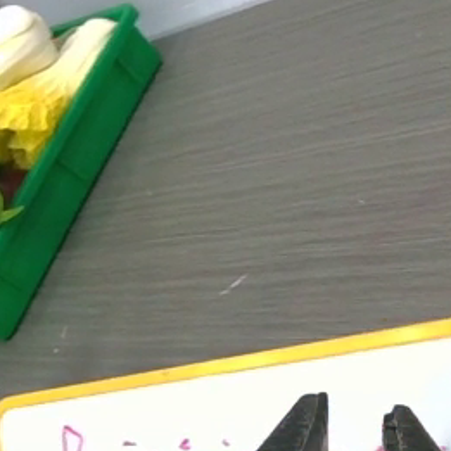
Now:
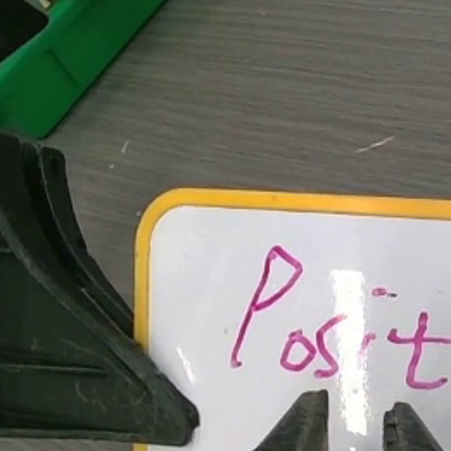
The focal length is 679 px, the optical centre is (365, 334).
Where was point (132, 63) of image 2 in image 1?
[65, 259]
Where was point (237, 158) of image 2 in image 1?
[141, 321]
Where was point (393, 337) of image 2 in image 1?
out of view
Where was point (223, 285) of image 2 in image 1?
out of view
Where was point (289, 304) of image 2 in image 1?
out of view
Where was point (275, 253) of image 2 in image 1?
[66, 428]
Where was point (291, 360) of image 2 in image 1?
out of view
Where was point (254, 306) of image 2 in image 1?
out of view
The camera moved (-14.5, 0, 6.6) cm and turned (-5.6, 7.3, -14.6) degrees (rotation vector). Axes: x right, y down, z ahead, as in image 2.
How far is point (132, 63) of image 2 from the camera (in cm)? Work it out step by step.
Match in image 1: (65, 259)
Lens distortion: small
With the camera's turn undone = (65, 259) rotated by (5.6, -7.3, 14.6) degrees = (-12, 92)
Disparity in x = -12 - 132 = -144 px
Pixels from centre = -12 - 365 = -377 px
Depth = (focal length * move right - pixels from centre * move ahead) / disparity = (679 * (-14.5) - (-377) * 6.6) / (-144) = (-9845.5 - (-2488.2)) / (-144) = -7357.3 / (-144) = 51.1 cm
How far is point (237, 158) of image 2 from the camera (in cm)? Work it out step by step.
Match in image 1: (141, 321)
Lens distortion: small
With the camera's turn undone = (141, 321) rotated by (5.6, -7.3, 14.6) degrees = (58, 181)
Disparity in x = 58 - 237 = -179 px
Pixels from centre = 58 - 365 = -307 px
Depth = (focal length * move right - pixels from centre * move ahead) / disparity = (679 * (-14.5) - (-307) * 6.6) / (-179) = (-9845.5 - (-2026.2)) / (-179) = -7819.3 / (-179) = 43.7 cm
